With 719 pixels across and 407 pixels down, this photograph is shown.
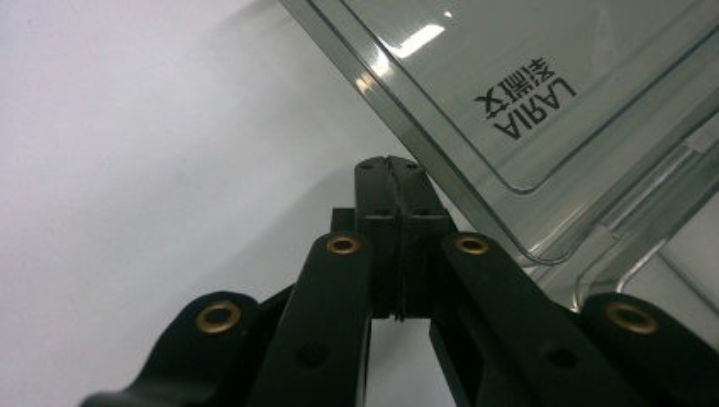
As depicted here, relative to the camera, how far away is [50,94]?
0.383 feet

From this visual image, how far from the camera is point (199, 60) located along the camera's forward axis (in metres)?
0.124

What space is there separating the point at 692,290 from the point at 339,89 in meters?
0.126

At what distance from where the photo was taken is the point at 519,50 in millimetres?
118

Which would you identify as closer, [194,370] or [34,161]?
[194,370]

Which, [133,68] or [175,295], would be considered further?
[133,68]

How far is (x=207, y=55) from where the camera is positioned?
0.410 ft

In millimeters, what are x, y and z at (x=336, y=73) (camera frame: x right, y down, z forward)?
(-8, -45, 126)

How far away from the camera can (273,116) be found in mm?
120

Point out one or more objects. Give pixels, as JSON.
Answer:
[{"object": "lid", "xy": [543, 77]}]

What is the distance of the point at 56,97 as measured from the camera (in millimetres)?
117

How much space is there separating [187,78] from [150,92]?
0.013 metres

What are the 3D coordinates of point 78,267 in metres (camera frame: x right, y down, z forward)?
(-0.078, 0.018, 0.102)

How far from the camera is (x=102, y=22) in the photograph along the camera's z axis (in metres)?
0.126

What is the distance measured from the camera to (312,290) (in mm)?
65

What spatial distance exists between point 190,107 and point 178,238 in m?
0.043

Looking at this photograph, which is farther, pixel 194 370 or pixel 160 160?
pixel 160 160

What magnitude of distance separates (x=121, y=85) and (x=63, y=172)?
33mm
